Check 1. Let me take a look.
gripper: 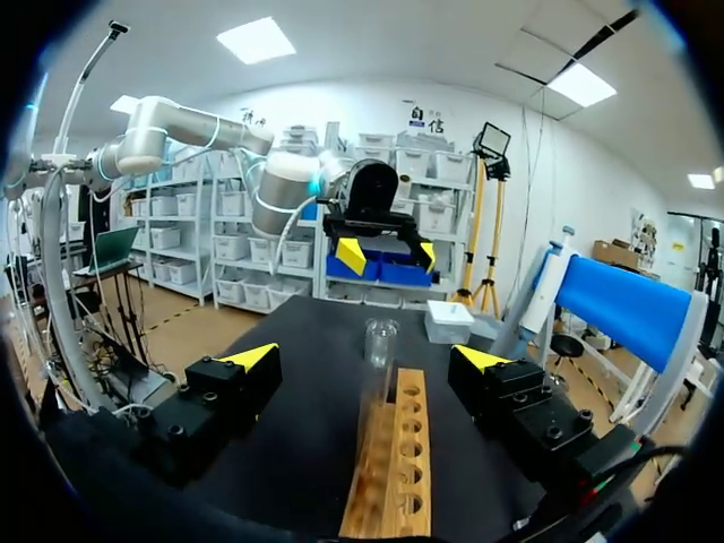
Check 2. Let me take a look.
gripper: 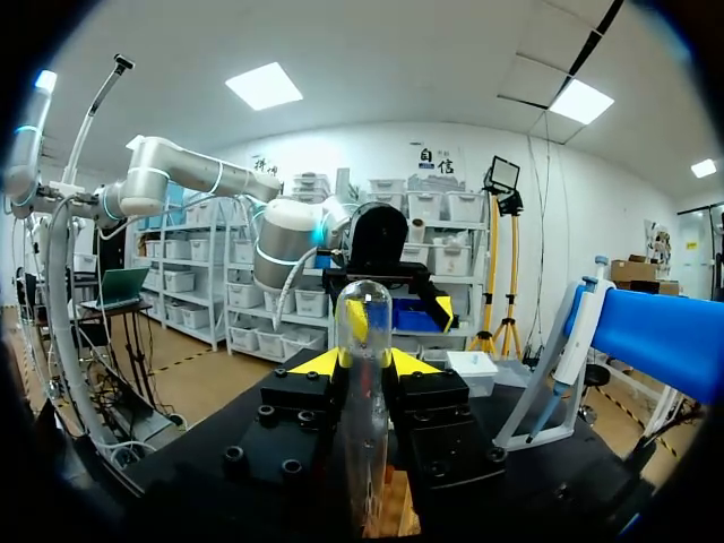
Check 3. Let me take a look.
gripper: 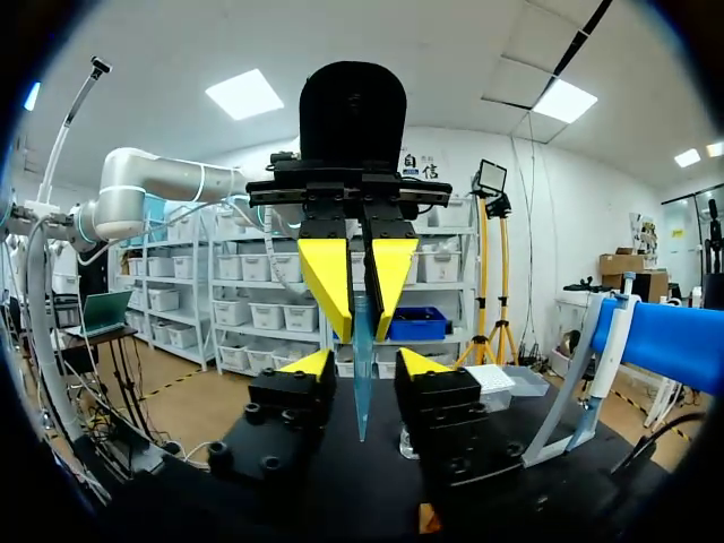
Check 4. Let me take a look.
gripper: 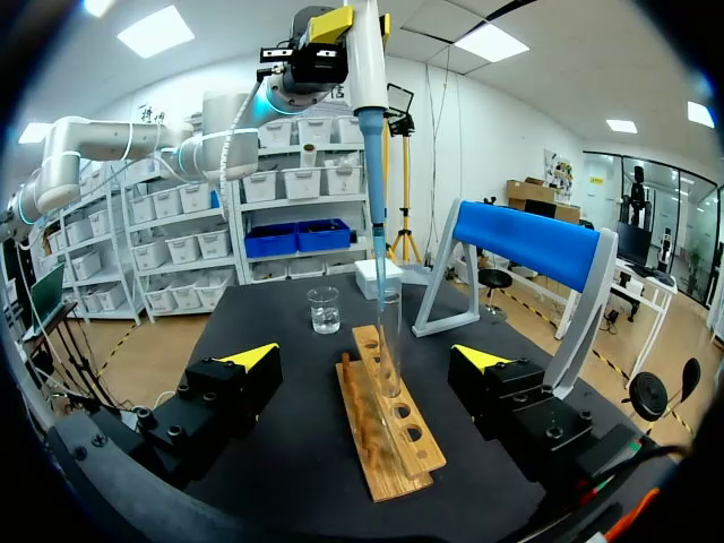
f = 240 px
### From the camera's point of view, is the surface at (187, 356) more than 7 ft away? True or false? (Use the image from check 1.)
False.

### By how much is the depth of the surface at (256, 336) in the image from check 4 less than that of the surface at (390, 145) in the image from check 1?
4.5 ft.

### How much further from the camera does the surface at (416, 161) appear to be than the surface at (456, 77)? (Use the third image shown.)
2.8 ft.

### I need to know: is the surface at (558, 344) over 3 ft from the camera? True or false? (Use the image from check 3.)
True.

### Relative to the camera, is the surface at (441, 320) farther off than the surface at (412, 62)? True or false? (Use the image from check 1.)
False.

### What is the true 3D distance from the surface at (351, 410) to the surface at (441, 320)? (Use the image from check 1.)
1.0 ft.

